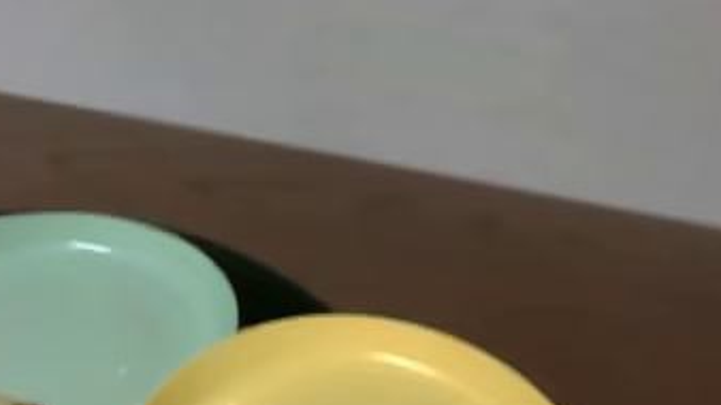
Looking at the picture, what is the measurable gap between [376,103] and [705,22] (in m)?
0.269

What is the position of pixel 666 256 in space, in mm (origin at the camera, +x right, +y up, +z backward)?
(249, -44, -552)

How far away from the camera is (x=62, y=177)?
1.643ft

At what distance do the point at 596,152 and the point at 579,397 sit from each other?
278 millimetres

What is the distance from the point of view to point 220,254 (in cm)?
41.8

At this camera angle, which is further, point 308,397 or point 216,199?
point 216,199

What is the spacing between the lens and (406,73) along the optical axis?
580 mm

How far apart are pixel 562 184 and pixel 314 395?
0.367 m

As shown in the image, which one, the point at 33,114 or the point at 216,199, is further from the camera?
the point at 33,114

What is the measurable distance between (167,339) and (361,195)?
0.236 metres

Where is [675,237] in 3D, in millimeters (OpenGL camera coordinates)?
(272, -31, -588)

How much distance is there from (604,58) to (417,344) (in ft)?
1.098

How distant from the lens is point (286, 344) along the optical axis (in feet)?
1.102

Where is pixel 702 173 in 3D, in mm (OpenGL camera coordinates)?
(300, 25, -599)

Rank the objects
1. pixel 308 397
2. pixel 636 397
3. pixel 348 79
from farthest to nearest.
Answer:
pixel 348 79, pixel 636 397, pixel 308 397

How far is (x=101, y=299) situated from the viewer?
37.9cm

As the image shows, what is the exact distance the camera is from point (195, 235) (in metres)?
0.463

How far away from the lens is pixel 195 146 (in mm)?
585

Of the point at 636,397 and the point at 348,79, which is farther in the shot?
the point at 348,79

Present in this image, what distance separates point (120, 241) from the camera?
0.405 m

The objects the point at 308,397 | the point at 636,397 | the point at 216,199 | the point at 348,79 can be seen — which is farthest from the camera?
the point at 348,79

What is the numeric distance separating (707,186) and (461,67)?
0.245m

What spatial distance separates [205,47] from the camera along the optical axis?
0.585m
